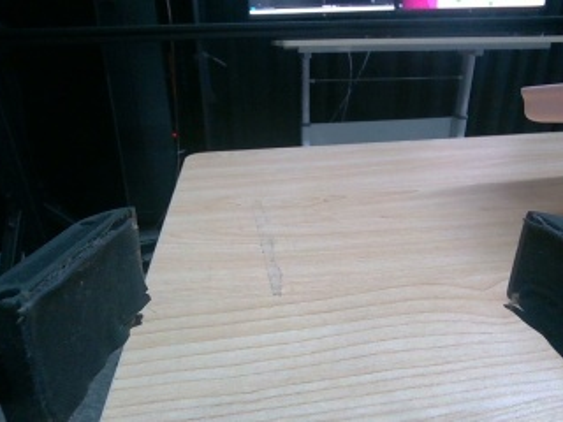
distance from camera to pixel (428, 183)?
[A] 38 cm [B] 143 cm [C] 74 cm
A

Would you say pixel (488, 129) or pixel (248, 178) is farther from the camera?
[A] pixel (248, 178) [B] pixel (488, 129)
B

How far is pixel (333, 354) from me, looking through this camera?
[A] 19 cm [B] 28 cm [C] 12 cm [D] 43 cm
A

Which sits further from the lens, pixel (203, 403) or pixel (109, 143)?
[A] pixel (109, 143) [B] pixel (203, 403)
A

